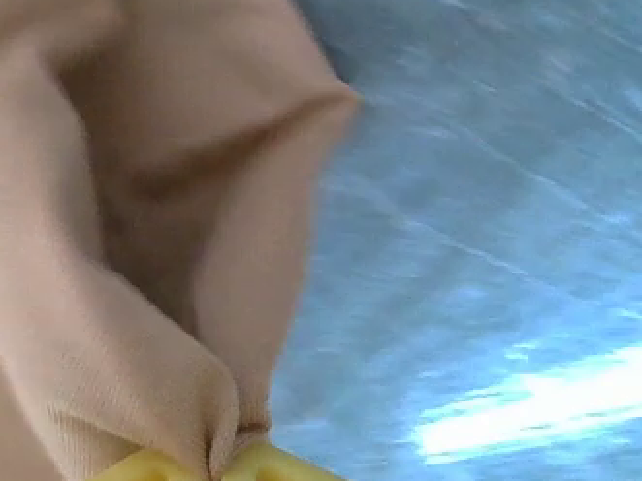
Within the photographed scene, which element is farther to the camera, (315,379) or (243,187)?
(315,379)

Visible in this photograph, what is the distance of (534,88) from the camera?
0.397ft

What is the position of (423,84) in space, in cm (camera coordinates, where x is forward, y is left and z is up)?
(12.6, -1.6, 2.6)

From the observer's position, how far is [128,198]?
147 mm

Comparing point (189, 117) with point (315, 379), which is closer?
point (189, 117)

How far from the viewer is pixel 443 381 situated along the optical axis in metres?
0.152

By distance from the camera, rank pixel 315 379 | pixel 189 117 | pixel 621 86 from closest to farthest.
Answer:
pixel 621 86
pixel 189 117
pixel 315 379

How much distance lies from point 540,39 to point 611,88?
0.013m

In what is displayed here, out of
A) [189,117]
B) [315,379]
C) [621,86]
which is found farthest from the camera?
[315,379]

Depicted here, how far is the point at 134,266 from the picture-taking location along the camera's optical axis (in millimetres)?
148

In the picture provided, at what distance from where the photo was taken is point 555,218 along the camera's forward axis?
130 mm

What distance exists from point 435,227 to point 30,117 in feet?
0.252

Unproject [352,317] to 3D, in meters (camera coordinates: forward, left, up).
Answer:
(0.152, -0.006, -0.015)

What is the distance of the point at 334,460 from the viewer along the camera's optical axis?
0.171 m

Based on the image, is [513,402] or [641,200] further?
[513,402]

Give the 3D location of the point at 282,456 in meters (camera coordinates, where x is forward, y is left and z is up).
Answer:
(0.086, 0.005, -0.024)

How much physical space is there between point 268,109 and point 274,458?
0.222 feet

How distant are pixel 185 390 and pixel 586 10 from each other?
7.8 centimetres

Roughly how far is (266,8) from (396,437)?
0.090 m

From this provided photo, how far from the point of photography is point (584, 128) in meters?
0.121

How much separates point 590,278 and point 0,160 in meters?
0.106

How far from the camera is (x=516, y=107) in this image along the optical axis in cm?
12.3

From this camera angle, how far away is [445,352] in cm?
14.9
